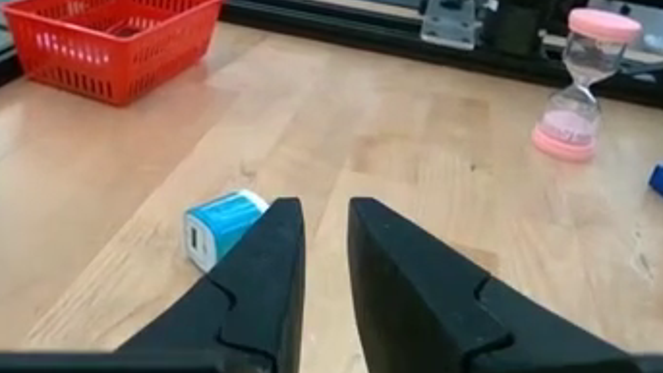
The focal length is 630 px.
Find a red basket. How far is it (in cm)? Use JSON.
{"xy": [91, 57], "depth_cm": 42.4}
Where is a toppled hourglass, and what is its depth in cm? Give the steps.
Position in the image: (602, 31)
Endpoints: (562, 159), (608, 11)
Apparent size = sqrt((608 - 562)^2 + (159 - 11)^2) = 155 px
Real size: about 10.4 cm
Depth = focal length * real size / apparent size = 630 * 10.4 / 155 = 42.3 cm
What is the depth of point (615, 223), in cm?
36.8
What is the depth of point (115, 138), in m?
0.40
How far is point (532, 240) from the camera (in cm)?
34.5
